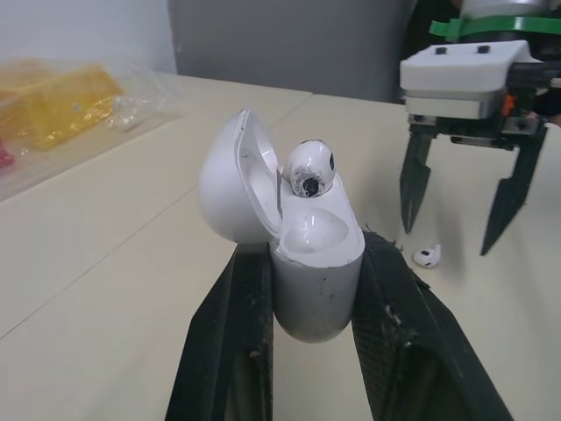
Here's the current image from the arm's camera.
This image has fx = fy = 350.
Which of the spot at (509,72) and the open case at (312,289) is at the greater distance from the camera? the spot at (509,72)
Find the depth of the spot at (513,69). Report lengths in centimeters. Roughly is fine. 15 centimeters
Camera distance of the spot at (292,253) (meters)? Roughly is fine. 0.07 meters
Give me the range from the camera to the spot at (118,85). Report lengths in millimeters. 491 millimeters
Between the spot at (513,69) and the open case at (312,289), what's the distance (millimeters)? 149 millimeters
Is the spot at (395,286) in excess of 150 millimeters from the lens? no
